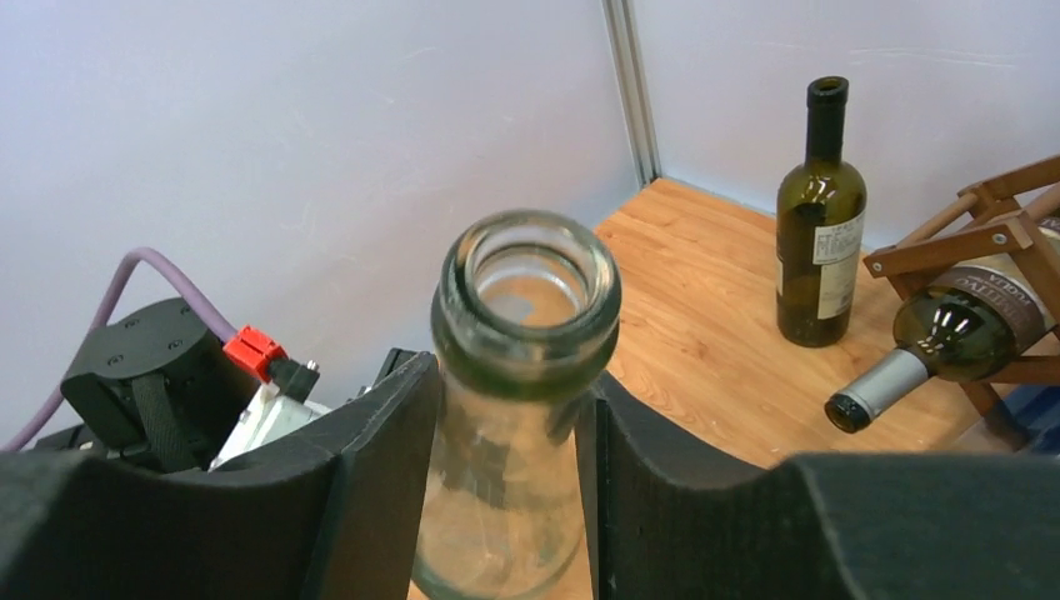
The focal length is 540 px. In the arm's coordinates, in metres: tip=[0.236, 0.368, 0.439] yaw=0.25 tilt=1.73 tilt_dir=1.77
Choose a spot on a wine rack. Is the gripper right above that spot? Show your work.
Wine rack: pixel (1003, 230)
Going straight down, the gripper lands: below the picture
Offset right in the picture ≈ 0.275 m
Offset up in the picture ≈ 0.187 m
Picture right, in the arm's axes = (cos(yaw), sin(yaw)) = (cos(0.25), sin(0.25)) = (0.969, 0.247)
Picture up, in the arm's axes = (-sin(yaw), cos(yaw)) = (-0.247, 0.969)
Move = offset right * picture right + offset up * picture up = 0.275 * (0.969, 0.247) + 0.187 * (-0.247, 0.969) = (0.220, 0.249) m
Goal = tip + move = (0.236, 0.368) + (0.220, 0.249) = (0.456, 0.617) m
Length of the move = sqrt(0.220^2 + 0.249^2) = 0.332 m
Lined up (within 0.02 m)? 0.332 >= 0.02, so no
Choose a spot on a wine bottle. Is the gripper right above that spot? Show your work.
Wine bottle: pixel (973, 319)
Going straight down, the gripper lands: below the picture
Offset right in the picture ≈ 0.263 m
Offset up in the picture ≈ 0.173 m
Picture right, in the arm's axes = (cos(yaw), sin(yaw)) = (cos(0.25), sin(0.25)) = (0.969, 0.247)
Picture up, in the arm's axes = (-sin(yaw), cos(yaw)) = (-0.247, 0.969)
Move = offset right * picture right + offset up * picture up = 0.263 * (0.969, 0.247) + 0.173 * (-0.247, 0.969) = (0.212, 0.233) m
Goal = tip + move = (0.236, 0.368) + (0.212, 0.233) = (0.448, 0.601) m
Length of the move = sqrt(0.212^2 + 0.233^2) = 0.315 m
Lined up (within 0.02 m)? 0.315 >= 0.02, so no
